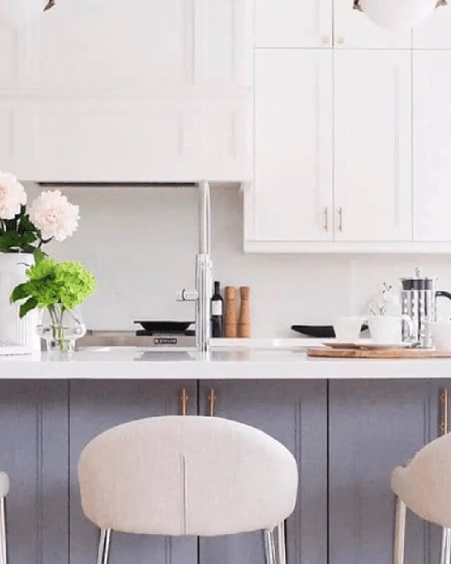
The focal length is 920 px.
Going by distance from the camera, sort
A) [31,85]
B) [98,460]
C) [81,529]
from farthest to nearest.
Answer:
[31,85]
[81,529]
[98,460]

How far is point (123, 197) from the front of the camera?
4.42m

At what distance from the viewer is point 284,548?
6.88 feet

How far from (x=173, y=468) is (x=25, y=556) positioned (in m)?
0.76

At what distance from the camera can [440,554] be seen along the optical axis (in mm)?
1970

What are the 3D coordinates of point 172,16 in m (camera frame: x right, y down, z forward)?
(-0.23, -1.15, 4.03)

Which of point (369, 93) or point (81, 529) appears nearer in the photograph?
point (81, 529)

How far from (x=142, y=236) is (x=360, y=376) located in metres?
2.57

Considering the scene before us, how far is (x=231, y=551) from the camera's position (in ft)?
7.43

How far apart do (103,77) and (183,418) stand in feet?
8.48

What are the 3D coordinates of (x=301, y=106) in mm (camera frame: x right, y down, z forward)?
(339, -783, 4143)

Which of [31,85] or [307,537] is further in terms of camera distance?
[31,85]

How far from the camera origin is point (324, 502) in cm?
229

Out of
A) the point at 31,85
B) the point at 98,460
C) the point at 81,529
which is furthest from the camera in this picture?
the point at 31,85

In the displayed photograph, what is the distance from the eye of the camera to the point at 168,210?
14.5 ft

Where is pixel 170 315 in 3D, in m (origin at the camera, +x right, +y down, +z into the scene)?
(-0.27, 0.16, 4.41)

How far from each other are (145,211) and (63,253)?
0.44 m

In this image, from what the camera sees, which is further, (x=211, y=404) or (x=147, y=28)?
(x=147, y=28)

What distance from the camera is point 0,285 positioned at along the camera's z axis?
8.04ft

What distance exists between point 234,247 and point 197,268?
1877 millimetres

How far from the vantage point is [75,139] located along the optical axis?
3961 millimetres

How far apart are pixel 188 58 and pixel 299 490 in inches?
91.0

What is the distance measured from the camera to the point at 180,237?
443cm
